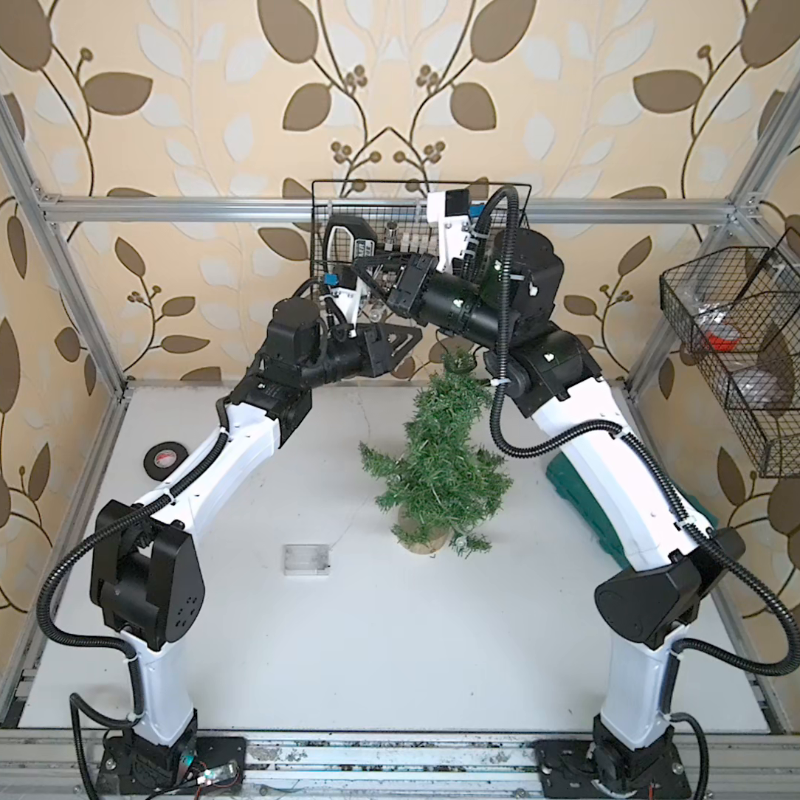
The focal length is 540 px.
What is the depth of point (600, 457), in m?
0.504
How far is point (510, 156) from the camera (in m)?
0.885
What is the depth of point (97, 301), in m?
1.109
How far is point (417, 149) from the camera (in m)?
0.877
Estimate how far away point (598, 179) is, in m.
0.912
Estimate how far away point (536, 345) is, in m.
0.540
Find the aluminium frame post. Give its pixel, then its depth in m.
(99, 365), 1.202 m
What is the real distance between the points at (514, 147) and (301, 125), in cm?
34.3
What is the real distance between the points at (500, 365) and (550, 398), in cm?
5.8
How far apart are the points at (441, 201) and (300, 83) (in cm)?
38.6
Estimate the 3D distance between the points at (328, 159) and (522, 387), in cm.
57.8
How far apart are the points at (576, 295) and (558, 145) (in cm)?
31.5
